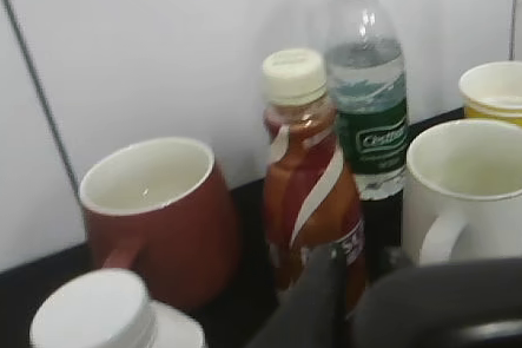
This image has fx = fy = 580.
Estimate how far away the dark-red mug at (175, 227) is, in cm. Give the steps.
Actual span ~ 8.3 cm
Edges: (89, 245), (235, 216)
Span in the image = sqrt((235 - 89)**2 + (245 - 216)**2) = 149 px
Distance = focal length * actual span / span in the image = 580 * 8.3 / 149 = 32.3 cm
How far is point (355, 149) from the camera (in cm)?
40.6
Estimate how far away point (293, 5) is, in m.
0.43
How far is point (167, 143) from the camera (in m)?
0.37
